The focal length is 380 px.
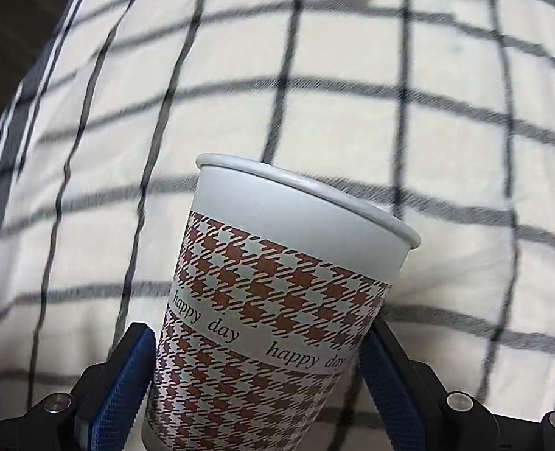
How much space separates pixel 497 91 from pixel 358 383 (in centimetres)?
15.9

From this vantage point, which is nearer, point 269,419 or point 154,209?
point 269,419

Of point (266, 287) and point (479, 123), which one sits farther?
point (479, 123)

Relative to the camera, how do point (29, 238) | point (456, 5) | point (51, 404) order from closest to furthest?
point (51, 404) < point (456, 5) < point (29, 238)

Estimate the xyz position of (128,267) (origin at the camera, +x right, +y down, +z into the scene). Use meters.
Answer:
(-0.076, 0.021, 0.180)

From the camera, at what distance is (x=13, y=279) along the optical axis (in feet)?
0.633

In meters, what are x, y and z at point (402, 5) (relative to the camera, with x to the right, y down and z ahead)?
(0.072, -0.124, 0.179)

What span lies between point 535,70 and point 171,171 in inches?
8.17

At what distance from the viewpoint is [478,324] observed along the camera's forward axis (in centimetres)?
14.6

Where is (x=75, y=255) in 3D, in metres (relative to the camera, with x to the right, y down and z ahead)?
(-0.112, 0.017, 0.188)

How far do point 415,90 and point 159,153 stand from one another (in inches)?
5.32

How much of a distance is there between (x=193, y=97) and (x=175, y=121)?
16 millimetres

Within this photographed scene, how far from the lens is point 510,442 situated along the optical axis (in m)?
0.063

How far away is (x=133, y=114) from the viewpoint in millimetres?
195

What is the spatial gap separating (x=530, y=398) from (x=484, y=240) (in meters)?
0.081

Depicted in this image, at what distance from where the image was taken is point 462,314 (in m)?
0.148

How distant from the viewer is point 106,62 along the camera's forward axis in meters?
0.206

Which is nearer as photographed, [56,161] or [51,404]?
[51,404]

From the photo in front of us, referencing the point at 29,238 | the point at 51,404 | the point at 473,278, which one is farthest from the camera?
the point at 29,238

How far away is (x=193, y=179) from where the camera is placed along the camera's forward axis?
182 millimetres

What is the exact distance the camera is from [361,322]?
0.091 m

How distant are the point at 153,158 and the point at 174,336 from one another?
0.123m

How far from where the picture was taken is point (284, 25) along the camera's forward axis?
0.619 feet
